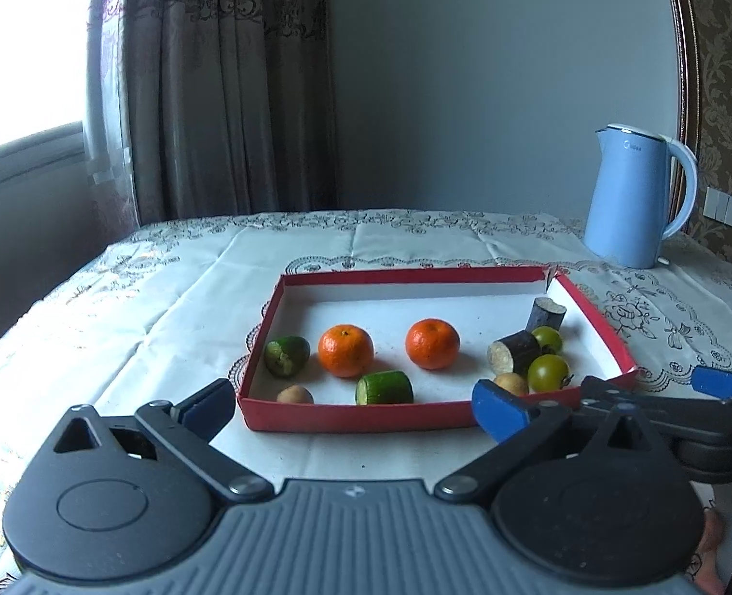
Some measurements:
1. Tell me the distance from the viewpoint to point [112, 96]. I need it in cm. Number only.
56.0
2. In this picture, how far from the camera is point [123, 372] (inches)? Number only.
11.0
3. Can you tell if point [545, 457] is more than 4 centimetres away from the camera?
Yep
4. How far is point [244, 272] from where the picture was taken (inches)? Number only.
18.1
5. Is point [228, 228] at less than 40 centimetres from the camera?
Nope
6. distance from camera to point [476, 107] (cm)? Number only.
104.8
